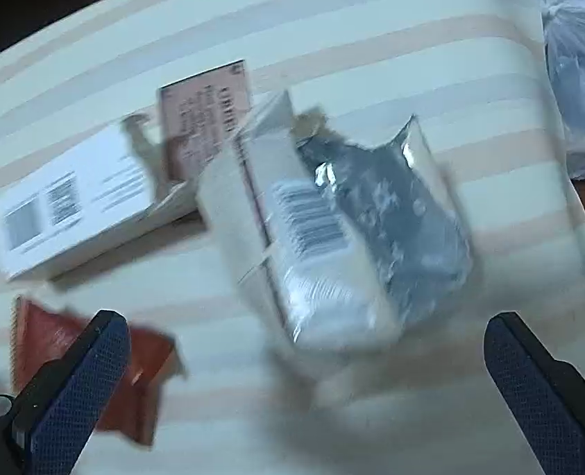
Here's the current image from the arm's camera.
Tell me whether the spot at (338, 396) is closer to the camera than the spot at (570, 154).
Yes.
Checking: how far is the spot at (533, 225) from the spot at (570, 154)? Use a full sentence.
The spot at (533, 225) and the spot at (570, 154) are 44.4 cm apart.
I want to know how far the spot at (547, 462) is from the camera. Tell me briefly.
The depth at the spot at (547, 462) is 6.8 cm.
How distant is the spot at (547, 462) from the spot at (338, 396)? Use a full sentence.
Between the spot at (338, 396) and the spot at (547, 462), the distance is 11.8 cm.
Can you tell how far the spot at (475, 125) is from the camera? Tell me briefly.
The depth of the spot at (475, 125) is 17.5 cm.
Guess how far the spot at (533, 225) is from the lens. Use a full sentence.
The spot at (533, 225) appears at a camera distance of 16.6 cm.
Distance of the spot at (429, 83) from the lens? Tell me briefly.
The spot at (429, 83) is at a depth of 18.0 cm.
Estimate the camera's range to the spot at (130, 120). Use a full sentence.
The spot at (130, 120) has a depth from the camera of 18.0 cm.
